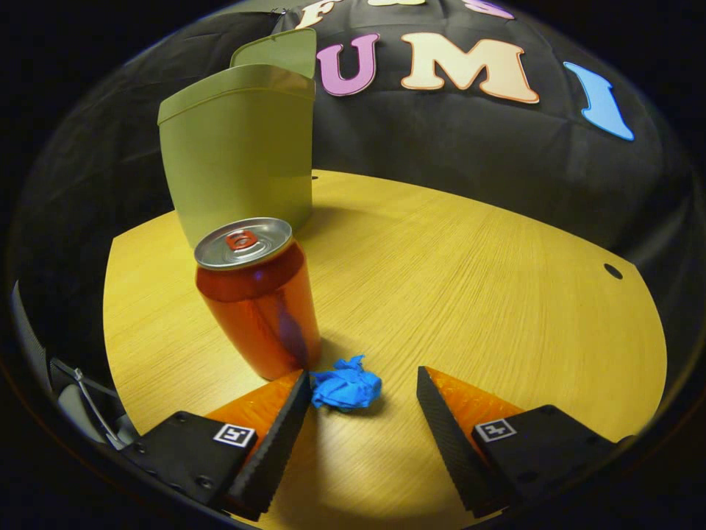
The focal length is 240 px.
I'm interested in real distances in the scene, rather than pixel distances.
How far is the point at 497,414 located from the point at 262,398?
0.115m

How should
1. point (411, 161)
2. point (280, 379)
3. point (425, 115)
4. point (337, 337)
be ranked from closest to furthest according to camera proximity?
1. point (280, 379)
2. point (337, 337)
3. point (425, 115)
4. point (411, 161)

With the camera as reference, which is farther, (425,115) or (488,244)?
(425,115)

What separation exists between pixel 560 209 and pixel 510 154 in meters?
0.193

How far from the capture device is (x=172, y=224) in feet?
1.437

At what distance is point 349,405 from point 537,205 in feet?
1.984

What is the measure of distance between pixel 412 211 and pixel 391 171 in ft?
0.968

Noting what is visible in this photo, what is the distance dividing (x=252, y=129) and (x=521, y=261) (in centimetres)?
39.6

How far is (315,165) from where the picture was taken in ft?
2.662

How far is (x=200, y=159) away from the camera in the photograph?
215mm

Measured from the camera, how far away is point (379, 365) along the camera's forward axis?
6.19 inches

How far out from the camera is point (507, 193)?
0.465 m

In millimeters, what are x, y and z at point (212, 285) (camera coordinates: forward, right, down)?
(97, -66, 11)

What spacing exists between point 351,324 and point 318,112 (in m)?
0.834

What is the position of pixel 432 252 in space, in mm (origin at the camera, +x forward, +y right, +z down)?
(294, 103, -18)

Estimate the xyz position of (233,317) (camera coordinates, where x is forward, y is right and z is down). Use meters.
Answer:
(0.105, -0.061, 0.030)

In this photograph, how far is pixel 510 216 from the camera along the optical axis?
17.39 inches

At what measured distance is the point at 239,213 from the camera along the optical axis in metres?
0.258

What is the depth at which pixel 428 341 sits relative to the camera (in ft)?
0.573

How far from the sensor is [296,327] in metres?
0.126

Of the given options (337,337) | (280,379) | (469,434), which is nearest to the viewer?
(469,434)

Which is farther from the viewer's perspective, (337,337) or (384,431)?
(337,337)

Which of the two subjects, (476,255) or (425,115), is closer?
(476,255)
